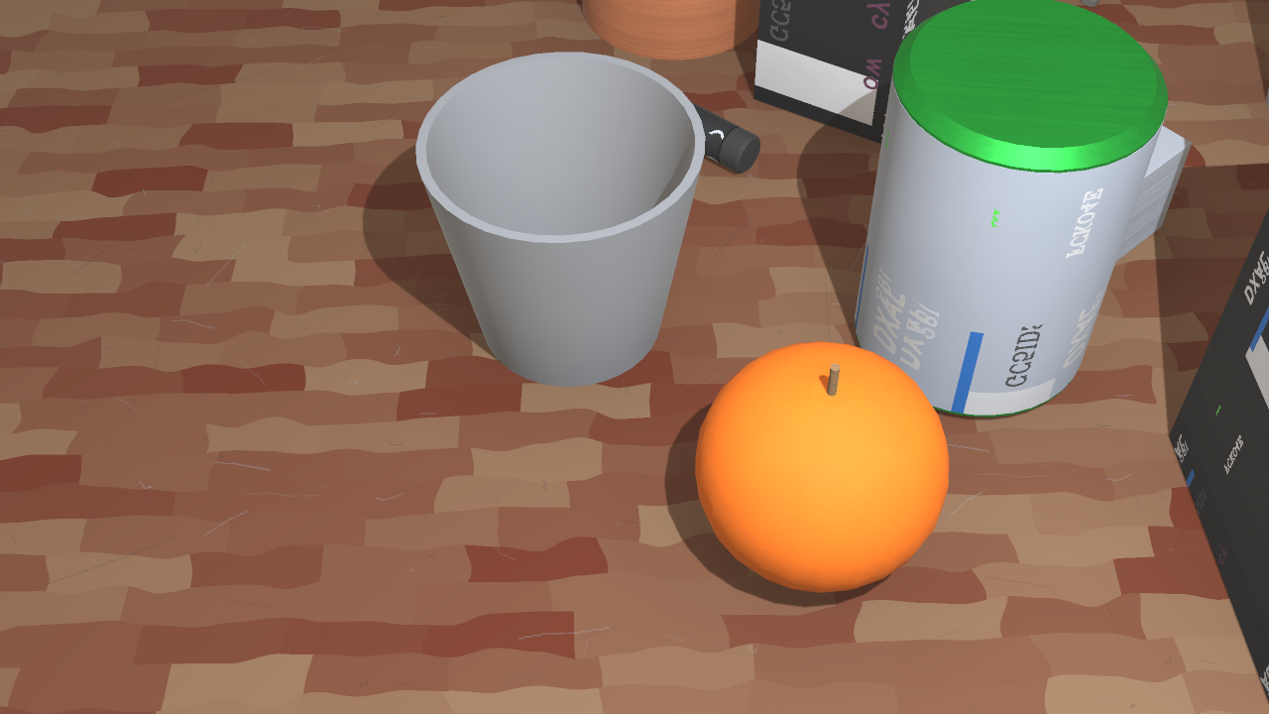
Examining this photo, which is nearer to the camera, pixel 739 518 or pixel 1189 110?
pixel 739 518

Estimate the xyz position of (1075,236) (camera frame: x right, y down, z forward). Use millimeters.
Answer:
(120, -33, 395)

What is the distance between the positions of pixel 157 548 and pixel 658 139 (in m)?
0.20

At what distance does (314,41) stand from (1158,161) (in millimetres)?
327

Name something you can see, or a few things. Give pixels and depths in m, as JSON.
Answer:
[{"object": "can", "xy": [1003, 198], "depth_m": 0.384}]

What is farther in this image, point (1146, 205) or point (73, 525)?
point (1146, 205)

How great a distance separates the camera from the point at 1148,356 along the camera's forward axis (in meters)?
0.47

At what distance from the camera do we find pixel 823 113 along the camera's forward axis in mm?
545

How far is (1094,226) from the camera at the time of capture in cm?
39.5

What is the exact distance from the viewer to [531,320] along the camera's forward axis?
435 mm

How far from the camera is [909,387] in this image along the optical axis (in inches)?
15.38

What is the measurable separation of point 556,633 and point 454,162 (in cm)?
14.8

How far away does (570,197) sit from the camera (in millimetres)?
486

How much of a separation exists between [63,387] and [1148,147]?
337 mm

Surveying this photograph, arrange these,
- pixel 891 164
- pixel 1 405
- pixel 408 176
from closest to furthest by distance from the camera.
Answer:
pixel 891 164 < pixel 1 405 < pixel 408 176

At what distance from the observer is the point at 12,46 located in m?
0.59

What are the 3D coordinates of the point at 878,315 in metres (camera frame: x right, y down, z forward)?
(0.075, -0.013, 0.448)

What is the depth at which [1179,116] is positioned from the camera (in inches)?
21.67
